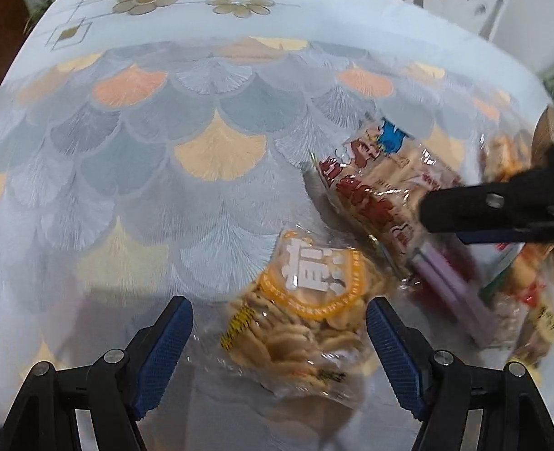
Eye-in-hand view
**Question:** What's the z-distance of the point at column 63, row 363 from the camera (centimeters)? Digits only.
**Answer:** 11.2

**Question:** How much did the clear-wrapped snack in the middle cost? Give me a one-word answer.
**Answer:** Unknown

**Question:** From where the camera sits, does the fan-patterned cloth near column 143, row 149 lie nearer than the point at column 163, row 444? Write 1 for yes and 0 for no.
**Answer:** 0

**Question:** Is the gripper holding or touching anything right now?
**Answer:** Its two black fingertips are on either side of a clear-wrapped packet of brown pieces, but I can't tell whether they're touching it.

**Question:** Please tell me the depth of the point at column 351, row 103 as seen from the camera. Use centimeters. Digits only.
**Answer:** 20.2

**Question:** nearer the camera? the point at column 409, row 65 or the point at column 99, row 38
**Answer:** point at column 99, row 38

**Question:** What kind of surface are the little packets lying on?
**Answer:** They're on a grey surface with a scalloped, fan-like pattern that has some orange and yellow patches.

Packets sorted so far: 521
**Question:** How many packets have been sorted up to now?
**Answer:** So far, 521 packets have been sorted.

